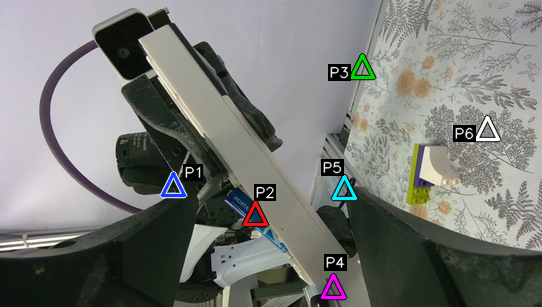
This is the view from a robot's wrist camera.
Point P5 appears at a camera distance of 69 centimeters.
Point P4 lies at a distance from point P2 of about 73 centimeters.
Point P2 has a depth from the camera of 14 centimeters.
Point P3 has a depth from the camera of 63 centimeters.
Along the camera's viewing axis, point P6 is 34 centimeters out.
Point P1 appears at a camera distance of 29 centimeters.
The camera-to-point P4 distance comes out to 77 centimeters.
